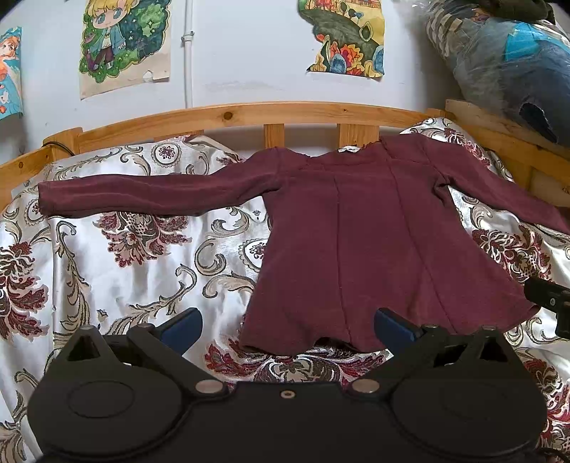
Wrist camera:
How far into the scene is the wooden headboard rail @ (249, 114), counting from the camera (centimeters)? 55.3
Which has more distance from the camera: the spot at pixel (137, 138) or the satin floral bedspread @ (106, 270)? spot at pixel (137, 138)
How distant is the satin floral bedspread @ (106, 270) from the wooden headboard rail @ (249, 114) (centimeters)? 45.6
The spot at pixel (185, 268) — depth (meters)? 0.333
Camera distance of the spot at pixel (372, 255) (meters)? 0.360
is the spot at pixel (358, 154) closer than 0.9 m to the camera Yes.
